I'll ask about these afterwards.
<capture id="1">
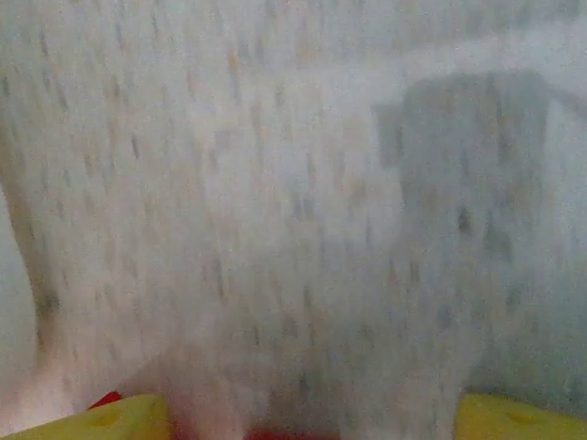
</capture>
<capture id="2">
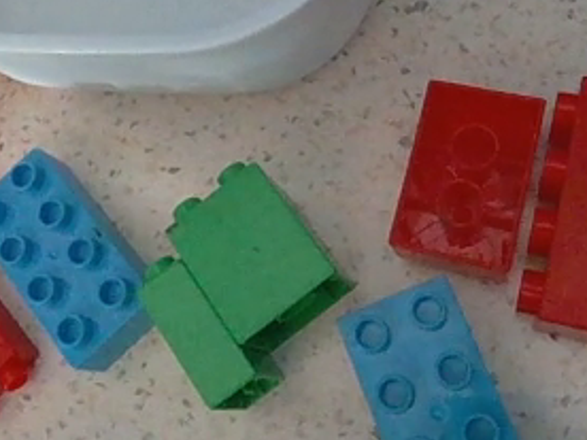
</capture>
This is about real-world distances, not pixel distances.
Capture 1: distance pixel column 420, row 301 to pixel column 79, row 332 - 3 inches.
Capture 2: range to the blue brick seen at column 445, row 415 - 8 inches.
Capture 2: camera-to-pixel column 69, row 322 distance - 9 inches.
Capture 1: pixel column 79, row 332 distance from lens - 5 inches.
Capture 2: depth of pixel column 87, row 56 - 9 inches.
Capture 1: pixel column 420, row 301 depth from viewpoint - 4 inches.
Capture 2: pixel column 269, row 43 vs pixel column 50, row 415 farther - Pixel column 50, row 415.
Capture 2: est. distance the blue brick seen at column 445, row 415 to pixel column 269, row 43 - 4 inches.
